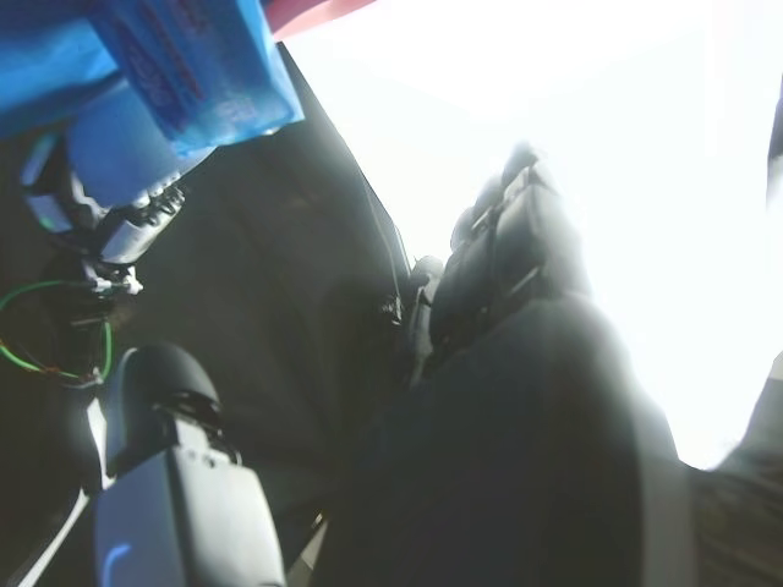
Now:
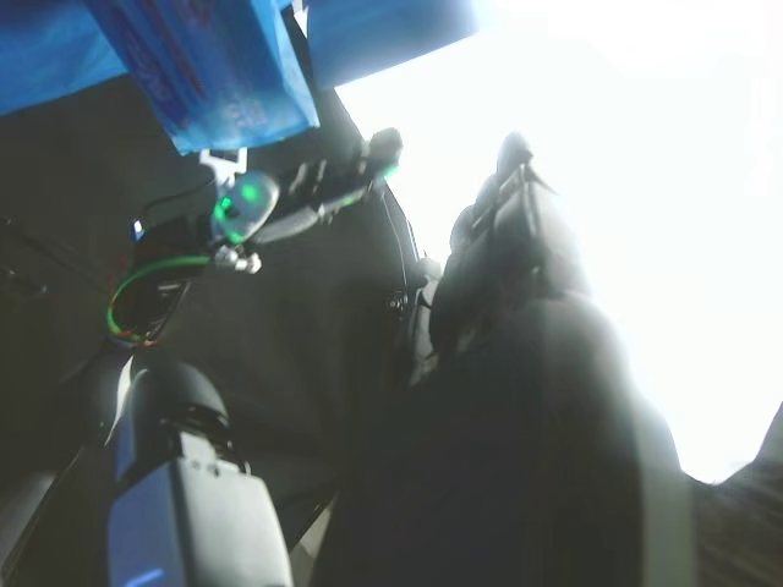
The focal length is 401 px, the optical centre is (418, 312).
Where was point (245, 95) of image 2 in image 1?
[237, 93]
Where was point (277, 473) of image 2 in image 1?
[276, 485]
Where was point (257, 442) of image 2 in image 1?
[256, 454]
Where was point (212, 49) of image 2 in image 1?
[208, 54]
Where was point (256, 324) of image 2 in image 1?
[251, 336]
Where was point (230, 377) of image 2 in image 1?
[227, 389]
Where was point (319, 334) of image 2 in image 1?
[314, 344]
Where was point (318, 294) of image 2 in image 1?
[312, 304]
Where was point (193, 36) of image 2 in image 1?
[192, 43]
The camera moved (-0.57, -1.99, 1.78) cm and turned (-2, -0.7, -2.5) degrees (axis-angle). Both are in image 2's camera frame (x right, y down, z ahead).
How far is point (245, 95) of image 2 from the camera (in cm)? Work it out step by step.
In image 1: (237, 93)
Lens distortion: small
Corrected for the turn = (237, 93) rotated by (2, 0.7, 2.5) degrees = (249, 68)
Parallax in y = 68 - 95 = -27 px
Pixels from centre = 68 - 312 = -244 px
Depth = (focal length · move down - pixels from centre · move ahead) / parallax = (401 · (-1.99) - (-244) · 1.78) / (-27) = (-797.99 - (-434.32)) / (-27) = -363.67 / (-27) = 13.5 cm
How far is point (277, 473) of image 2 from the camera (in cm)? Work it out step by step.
In image 1: (276, 485)
Lens distortion: small
Corrected for the turn = (276, 485) rotated by (2, 0.7, 2.5) degrees = (276, 462)
Parallax in y = 462 - 473 = -11 px
Pixels from centre = 462 - 312 = 150 px
Depth = (focal length · move down - pixels from centre · move ahead) / parallax = (401 · (-1.99) - 150 · 1.78) / (-11) = (-797.99 - 267) / (-11) = -1064.99 / (-11) = 96.8 cm
